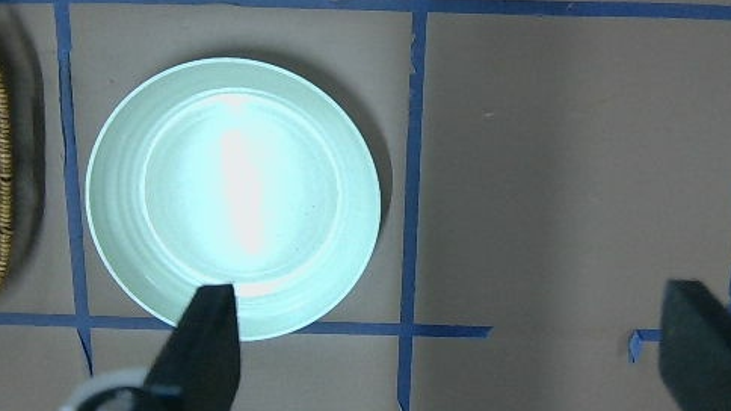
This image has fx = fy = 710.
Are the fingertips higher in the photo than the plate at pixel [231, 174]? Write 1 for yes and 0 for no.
0
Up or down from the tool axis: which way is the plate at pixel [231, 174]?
down
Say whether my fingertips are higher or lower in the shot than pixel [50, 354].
higher
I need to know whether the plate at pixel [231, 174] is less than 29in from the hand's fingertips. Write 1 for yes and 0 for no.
1
